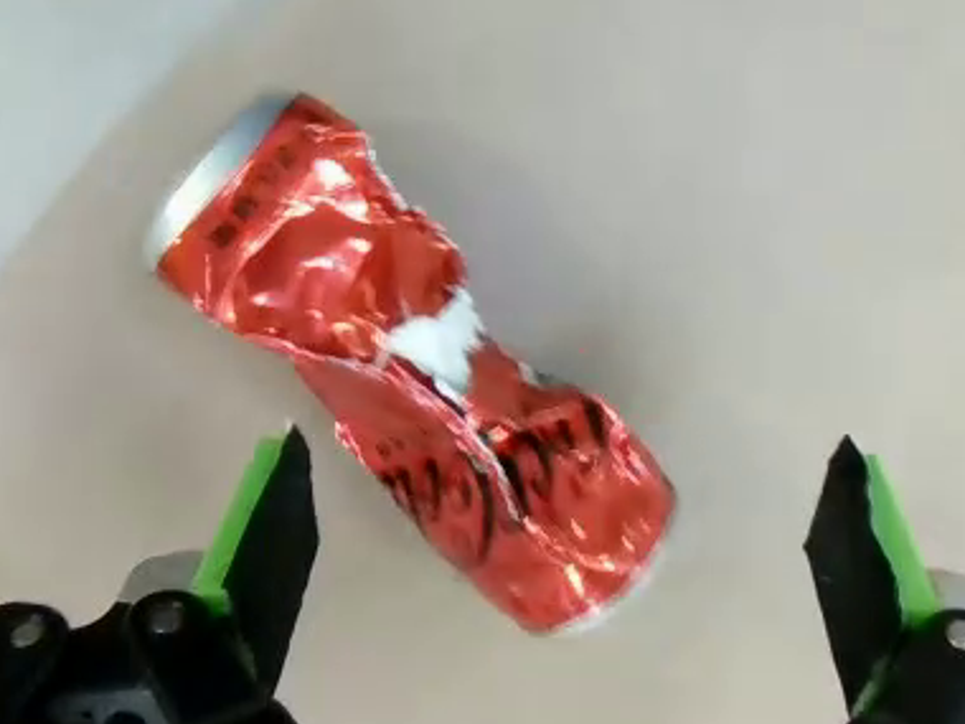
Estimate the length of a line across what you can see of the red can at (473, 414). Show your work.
Real size ~ 12.6 cm
Edge pixels: (208, 154), (638, 575)
Size in pixels = sqrt((638 - 208)**2 + (575 - 154)**2) = 602 px
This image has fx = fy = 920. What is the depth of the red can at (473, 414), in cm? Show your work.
Distance from the camera = focal length * real size / size in pixels = 920 * 12.6 / 602 = 19.3 cm
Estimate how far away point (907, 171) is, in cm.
23.8
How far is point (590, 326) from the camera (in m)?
0.234
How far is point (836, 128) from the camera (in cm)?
23.4
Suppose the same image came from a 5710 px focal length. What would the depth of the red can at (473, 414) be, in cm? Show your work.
Distance from the camera = focal length * real size / size in pixels = 5710 * 12.6 / 602 = 119.5 cm
